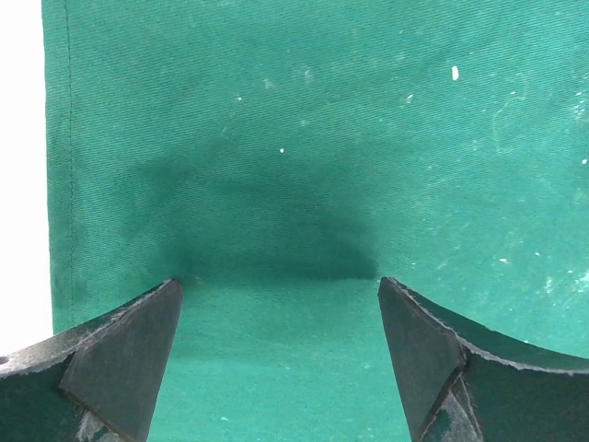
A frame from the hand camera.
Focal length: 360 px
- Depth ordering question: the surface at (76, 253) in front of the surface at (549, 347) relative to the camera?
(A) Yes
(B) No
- (A) Yes
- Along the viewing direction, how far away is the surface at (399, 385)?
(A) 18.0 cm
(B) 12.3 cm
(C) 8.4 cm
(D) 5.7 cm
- (B) 12.3 cm
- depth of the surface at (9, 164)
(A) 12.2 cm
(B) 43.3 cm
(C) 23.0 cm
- (A) 12.2 cm
